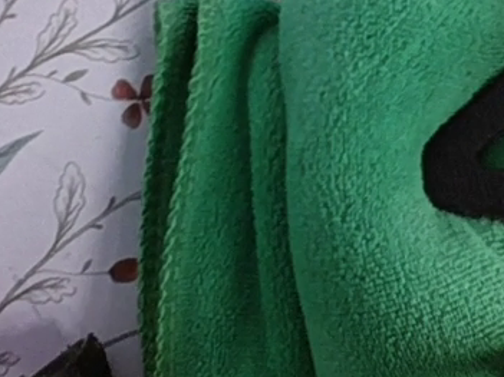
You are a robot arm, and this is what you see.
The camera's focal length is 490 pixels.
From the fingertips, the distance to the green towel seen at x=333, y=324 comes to 16 millimeters.
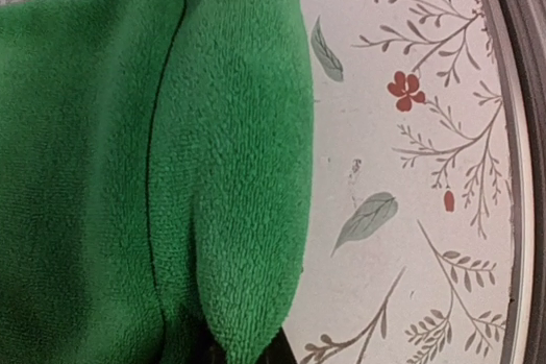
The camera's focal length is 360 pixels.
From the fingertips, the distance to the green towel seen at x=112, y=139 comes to 68 millimeters.
